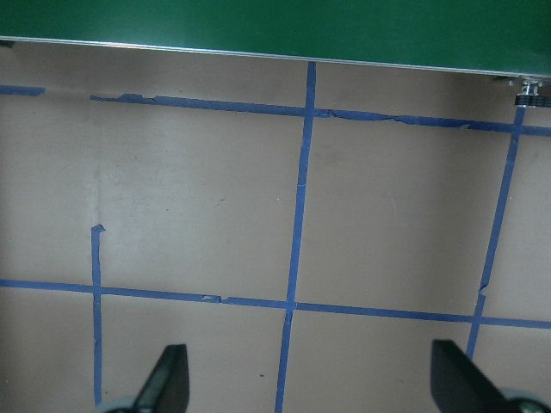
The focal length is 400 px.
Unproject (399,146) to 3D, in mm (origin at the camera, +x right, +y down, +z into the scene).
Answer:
(140, -69, 461)

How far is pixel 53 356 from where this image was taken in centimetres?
52.9

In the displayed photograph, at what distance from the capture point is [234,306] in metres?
0.51

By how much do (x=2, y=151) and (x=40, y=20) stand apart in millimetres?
184

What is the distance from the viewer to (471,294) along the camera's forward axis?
0.50 meters

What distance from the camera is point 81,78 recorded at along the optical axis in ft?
1.47

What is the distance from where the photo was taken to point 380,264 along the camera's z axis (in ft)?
1.62

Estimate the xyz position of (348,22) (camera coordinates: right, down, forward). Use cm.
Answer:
(6.4, -16.9, 36.7)

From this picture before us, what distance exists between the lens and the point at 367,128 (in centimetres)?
45.7

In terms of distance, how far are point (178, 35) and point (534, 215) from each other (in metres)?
0.45

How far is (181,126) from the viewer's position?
45.9 centimetres

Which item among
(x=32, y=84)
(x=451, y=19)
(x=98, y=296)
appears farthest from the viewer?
(x=98, y=296)

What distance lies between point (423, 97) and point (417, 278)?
218mm

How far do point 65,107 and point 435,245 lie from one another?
1.532 ft

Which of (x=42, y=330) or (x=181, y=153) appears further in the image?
(x=42, y=330)

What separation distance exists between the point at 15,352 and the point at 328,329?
41.8 centimetres

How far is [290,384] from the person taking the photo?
0.53 m

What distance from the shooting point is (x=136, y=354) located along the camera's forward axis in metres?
0.53

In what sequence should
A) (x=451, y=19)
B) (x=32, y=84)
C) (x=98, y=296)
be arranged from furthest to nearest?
(x=98, y=296)
(x=32, y=84)
(x=451, y=19)

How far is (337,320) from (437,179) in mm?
215

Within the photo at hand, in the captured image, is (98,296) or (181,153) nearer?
(181,153)

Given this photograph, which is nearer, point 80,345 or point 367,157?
point 367,157

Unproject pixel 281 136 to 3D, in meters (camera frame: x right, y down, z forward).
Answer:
(0.002, -0.080, 0.460)
